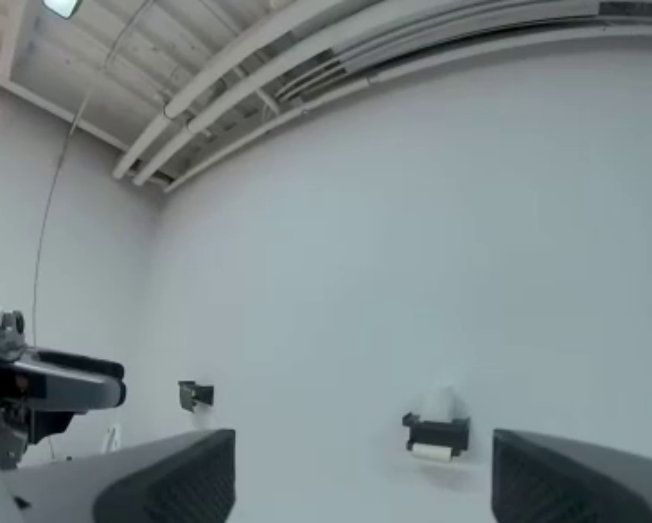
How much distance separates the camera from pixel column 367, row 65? 3.8 feet
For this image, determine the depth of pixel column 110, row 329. 5.7 feet
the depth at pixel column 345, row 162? 3.7 feet
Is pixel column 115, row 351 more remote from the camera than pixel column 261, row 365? Yes
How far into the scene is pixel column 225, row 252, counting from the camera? 4.6 feet
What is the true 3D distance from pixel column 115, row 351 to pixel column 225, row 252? 4.2 feet
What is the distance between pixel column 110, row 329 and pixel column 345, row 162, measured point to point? 6.6 feet
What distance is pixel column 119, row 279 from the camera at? 6.1 feet
